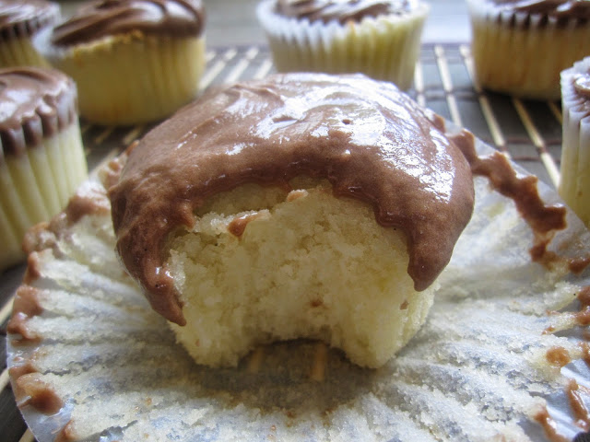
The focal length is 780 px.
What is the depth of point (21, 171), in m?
0.21
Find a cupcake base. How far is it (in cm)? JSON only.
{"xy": [294, 275], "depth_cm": 17.1}
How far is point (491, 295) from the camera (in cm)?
17.2
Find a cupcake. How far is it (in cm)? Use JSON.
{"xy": [294, 216], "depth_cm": 16.1}
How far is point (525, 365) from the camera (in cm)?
15.1
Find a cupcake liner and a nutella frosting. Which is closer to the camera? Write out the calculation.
Cupcake liner: at (131, 76), depth ≈ 27.6 cm
Nutella frosting: at (283, 151), depth ≈ 15.5 cm
Depths: 15.5 < 27.6
Closer: nutella frosting
